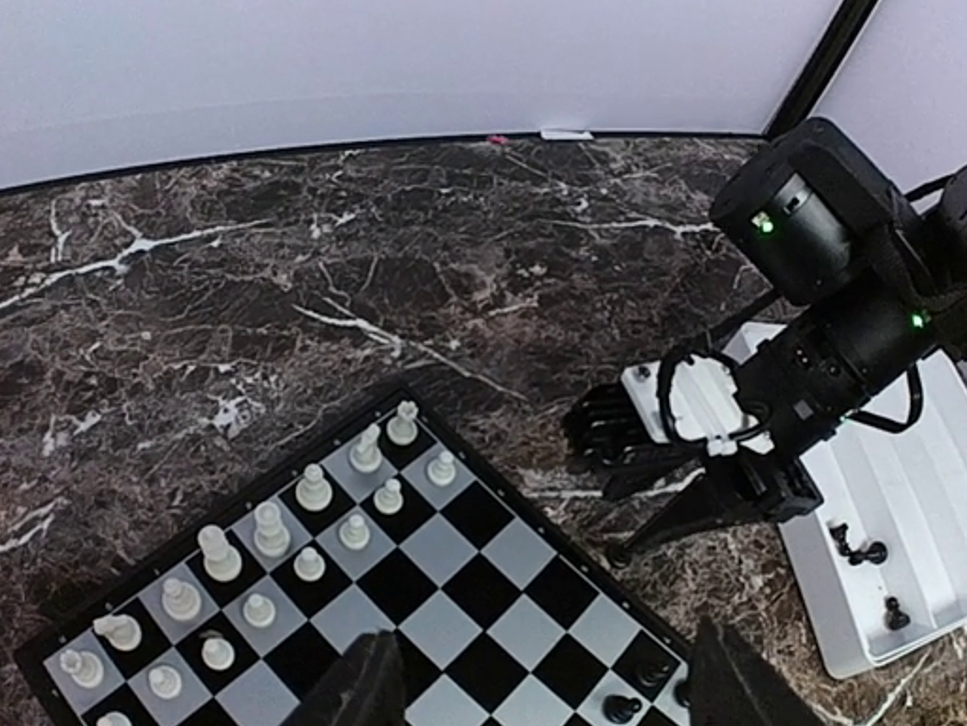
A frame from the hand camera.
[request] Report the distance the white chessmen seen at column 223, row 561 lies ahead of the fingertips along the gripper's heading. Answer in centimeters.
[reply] 14.1 cm along the approach axis.
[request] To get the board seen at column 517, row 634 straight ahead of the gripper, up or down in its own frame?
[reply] In the tool frame, the vertical direction toward the board seen at column 517, row 634 is down.
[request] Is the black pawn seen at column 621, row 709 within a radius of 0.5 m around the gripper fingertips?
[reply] Yes.
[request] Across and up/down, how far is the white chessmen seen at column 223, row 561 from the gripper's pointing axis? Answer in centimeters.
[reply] Shift 15.4 cm left and 13.4 cm down.
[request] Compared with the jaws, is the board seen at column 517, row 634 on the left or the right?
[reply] Left, as far as I can tell.
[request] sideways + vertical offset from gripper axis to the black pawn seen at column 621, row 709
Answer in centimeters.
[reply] It's 4.3 cm right and 21.9 cm down in the gripper's frame.
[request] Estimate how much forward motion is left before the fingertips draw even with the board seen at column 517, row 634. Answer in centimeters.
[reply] It's 15.4 cm.
